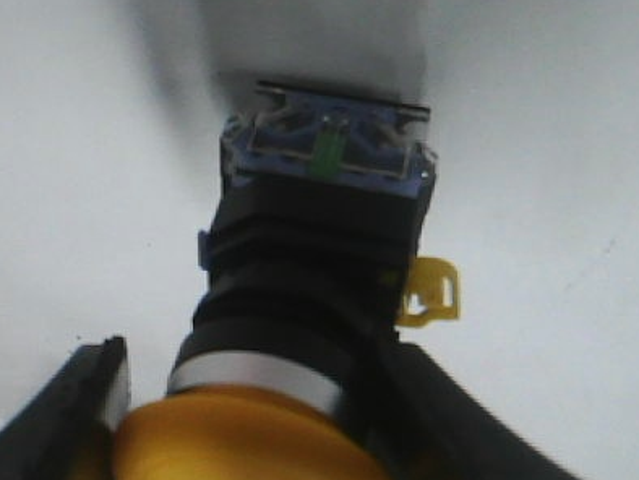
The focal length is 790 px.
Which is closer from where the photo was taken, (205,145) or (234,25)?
(234,25)

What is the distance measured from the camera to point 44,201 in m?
0.184

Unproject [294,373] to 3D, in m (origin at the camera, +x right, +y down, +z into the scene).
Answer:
(-0.003, 0.017, 0.100)

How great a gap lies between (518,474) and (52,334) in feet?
0.543

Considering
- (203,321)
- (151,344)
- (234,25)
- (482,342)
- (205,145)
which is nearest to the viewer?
(203,321)

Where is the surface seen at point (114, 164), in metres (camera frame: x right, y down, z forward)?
(-0.045, -0.017, 0.172)

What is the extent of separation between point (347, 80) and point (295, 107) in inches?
0.75

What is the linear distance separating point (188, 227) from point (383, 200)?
0.073m

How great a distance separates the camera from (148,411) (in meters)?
0.097

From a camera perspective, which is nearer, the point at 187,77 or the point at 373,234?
the point at 373,234

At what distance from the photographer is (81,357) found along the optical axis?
114 mm

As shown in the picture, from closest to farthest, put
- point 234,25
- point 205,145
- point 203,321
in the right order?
point 203,321, point 234,25, point 205,145

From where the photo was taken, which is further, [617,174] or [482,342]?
[482,342]

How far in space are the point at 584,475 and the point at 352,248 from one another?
13.0cm

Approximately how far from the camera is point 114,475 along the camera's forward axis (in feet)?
0.370

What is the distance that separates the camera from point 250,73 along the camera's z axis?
0.489 ft

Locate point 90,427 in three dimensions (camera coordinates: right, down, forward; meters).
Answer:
(-0.028, 0.023, 0.097)

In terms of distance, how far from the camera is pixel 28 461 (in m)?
0.082

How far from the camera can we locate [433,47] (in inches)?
5.49

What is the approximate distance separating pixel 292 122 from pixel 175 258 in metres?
0.071

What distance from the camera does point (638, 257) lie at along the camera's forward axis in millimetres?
163

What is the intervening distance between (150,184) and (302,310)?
0.249 feet

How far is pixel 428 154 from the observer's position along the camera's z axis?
126mm
